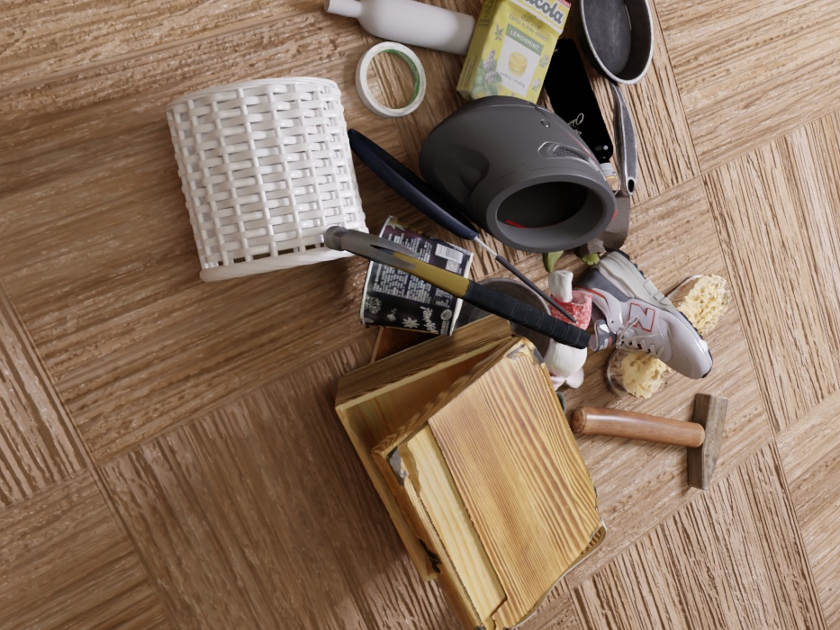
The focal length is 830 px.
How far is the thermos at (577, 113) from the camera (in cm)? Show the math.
Edges: (558, 40), (613, 191)
True size parallel to the image plane ≈ 22.5 cm
Size in the image = √((613 - 558)² + (191 - 40)²) = 161 px
Distance from the camera = focal length × true size / size in the image = 830 × 22.5 / 161 = 116.0 cm
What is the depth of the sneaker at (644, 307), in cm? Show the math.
Edges: (593, 265), (703, 377)
True size parallel to the image plane ≈ 23.2 cm
Size in the image = √((703 - 593)² + (377 - 265)²) = 157 px
Distance from the camera = focal length × true size / size in the image = 830 × 23.2 / 157 = 122.6 cm
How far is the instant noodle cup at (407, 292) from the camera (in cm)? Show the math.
Edges: (393, 216), (369, 325)
True size parallel to the image plane ≈ 13.3 cm
Size in the image = √((393 - 369)² + (325 - 216)²) = 112 px
Distance from the camera = focal length × true size / size in the image = 830 × 13.3 / 112 = 98.6 cm
